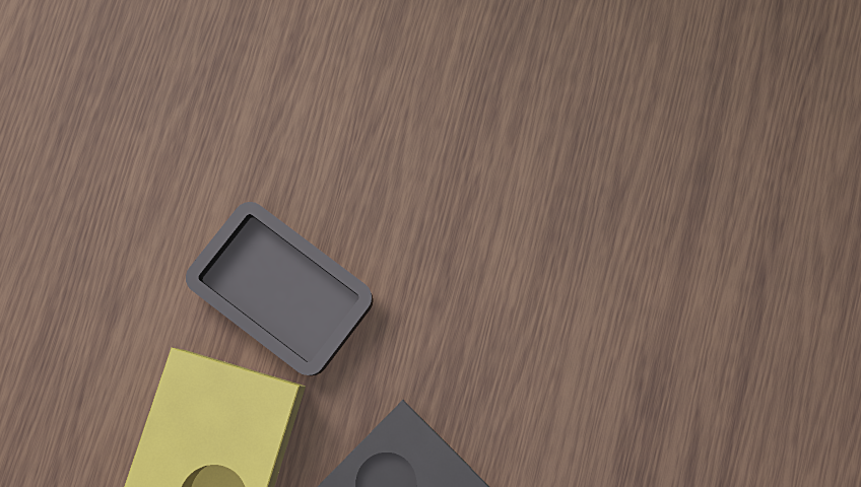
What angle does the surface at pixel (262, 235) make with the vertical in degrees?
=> Around 90°
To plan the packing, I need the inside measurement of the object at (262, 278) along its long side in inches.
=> Around 2.5in
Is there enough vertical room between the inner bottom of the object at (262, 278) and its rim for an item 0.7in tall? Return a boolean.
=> False
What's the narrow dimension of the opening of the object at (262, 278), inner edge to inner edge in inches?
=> Around 1.5in
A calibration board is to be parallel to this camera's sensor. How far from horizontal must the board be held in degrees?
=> Around 9°
